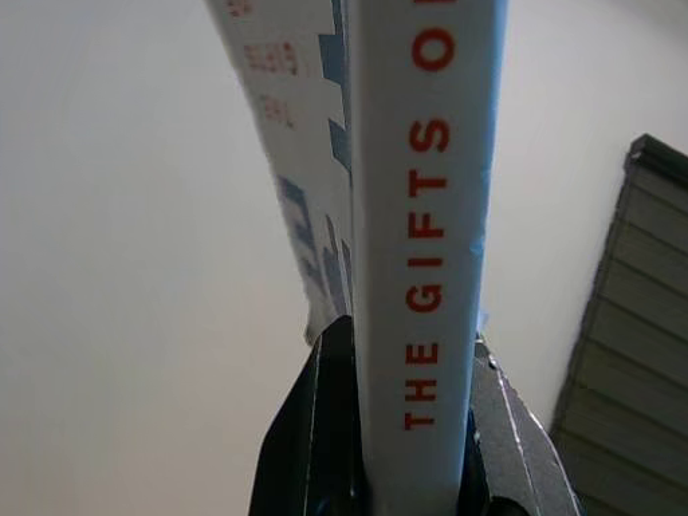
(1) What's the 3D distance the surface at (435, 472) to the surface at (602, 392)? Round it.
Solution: 93 cm
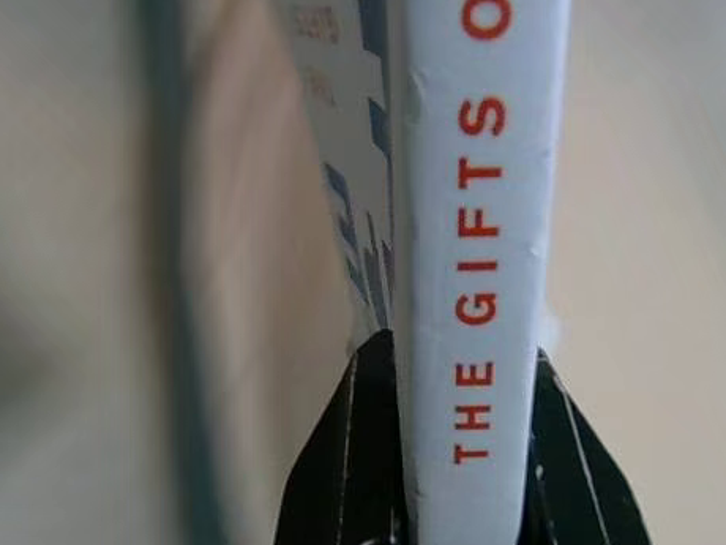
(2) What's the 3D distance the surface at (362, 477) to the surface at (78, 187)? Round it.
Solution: 89 cm
